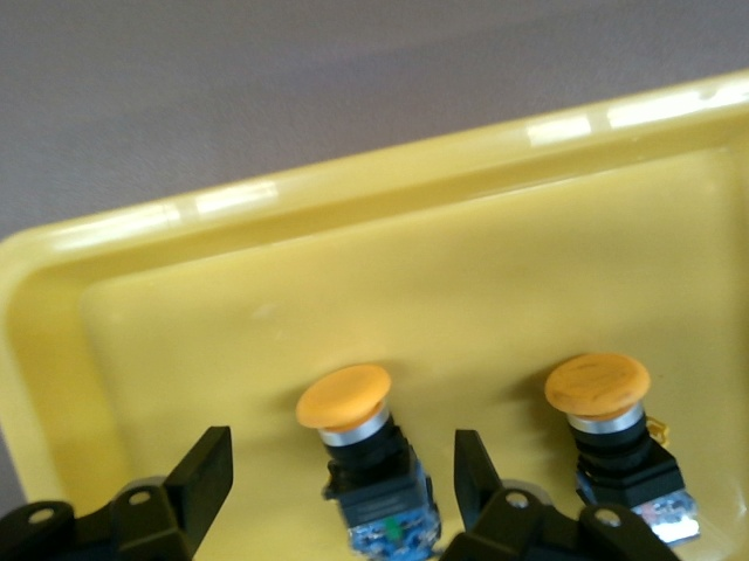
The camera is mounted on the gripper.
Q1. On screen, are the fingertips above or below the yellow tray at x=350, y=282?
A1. below

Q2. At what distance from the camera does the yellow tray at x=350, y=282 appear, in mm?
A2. 192

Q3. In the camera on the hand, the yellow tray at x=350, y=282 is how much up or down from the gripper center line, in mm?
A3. up by 56

